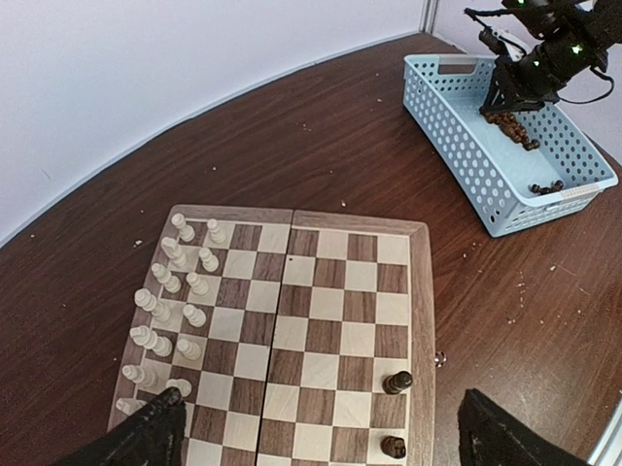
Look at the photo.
The gripper needs to line up with the board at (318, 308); what side-to-side move does that take, in centimeters?
0.4 cm to the left

In the wrist image, what vertical offset does the blue basket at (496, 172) have from the end effector's pointing axis?
A) 2.8 cm down
B) 2.8 cm up
B

Is the blue basket beyond where the jaws end up after a 39 cm advance along their pointing direction?
A) Yes
B) No
B

How far forward is the board, measured from the fingertips along where the gripper points?
A) 17.6 cm
B) 35.9 cm
A

Lateral shift needed to align the end effector with the blue basket?
A) 18.2 cm to the left
B) 18.2 cm to the right
B

